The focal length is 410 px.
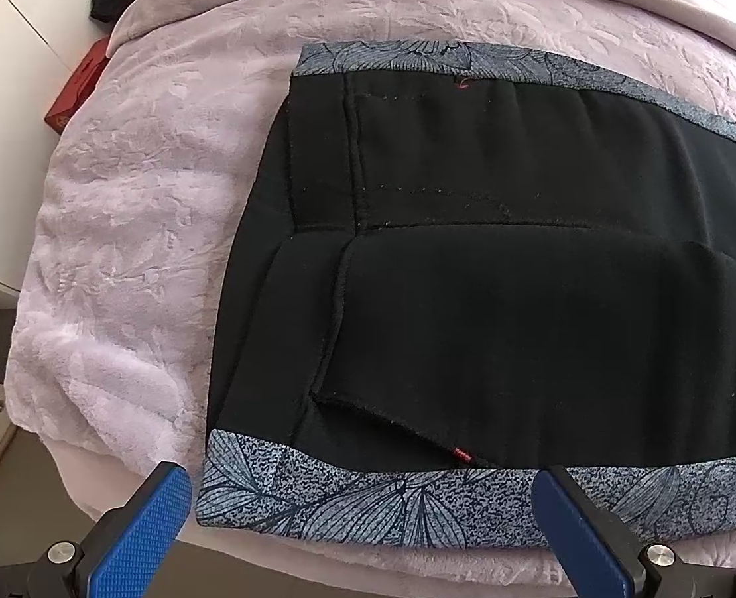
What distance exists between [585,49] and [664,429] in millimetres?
320

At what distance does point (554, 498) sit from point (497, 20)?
377 millimetres

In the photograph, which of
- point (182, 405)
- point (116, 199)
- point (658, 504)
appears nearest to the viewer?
point (658, 504)

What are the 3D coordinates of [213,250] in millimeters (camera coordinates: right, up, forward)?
(-93, 31, 235)

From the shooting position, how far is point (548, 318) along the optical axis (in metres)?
0.18

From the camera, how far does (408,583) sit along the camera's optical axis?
173 mm

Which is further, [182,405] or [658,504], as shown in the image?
[182,405]

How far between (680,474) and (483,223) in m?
0.17

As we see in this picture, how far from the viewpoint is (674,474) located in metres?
0.15

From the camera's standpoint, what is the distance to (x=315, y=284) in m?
0.21

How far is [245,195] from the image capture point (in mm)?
246

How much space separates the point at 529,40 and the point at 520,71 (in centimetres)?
6.3

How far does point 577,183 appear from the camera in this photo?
22.1cm

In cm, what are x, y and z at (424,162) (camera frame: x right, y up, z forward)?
(3.3, 8.2, 23.5)

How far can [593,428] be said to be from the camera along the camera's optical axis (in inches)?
6.38

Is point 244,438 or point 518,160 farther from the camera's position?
point 518,160

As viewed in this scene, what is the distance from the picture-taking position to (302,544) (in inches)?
6.95

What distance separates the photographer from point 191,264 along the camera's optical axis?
0.23 metres

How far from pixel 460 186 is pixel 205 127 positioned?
0.19 meters

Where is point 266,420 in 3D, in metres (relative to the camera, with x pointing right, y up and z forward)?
(-0.049, -0.058, 0.187)

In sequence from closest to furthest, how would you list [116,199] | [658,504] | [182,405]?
1. [658,504]
2. [182,405]
3. [116,199]

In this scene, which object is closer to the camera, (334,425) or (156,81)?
(334,425)

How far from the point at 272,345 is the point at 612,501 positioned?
185mm
